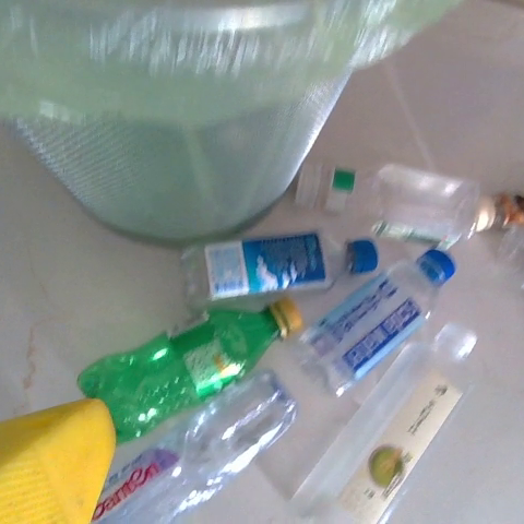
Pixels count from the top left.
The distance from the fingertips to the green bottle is 224 millimetres.
